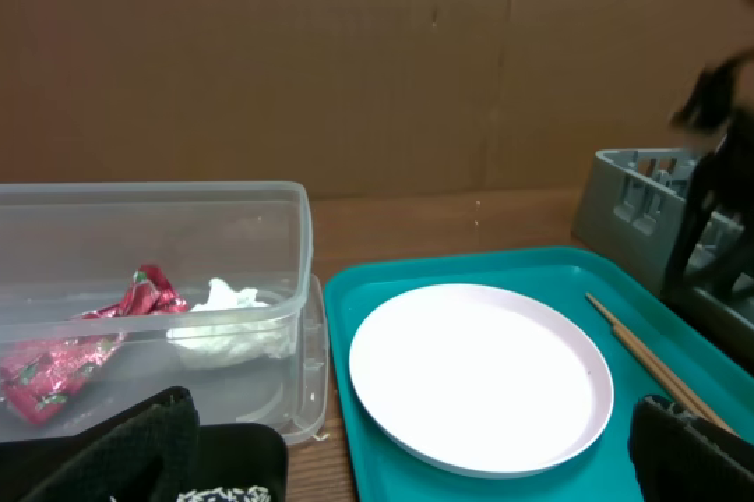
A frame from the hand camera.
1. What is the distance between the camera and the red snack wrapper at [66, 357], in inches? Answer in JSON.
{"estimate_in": 8.8}
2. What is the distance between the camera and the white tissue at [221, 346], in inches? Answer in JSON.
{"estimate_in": 9.3}
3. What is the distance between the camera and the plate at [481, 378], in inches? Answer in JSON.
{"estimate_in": 13.1}
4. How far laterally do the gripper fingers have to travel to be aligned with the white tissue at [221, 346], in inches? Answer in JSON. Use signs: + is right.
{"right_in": -4.0}
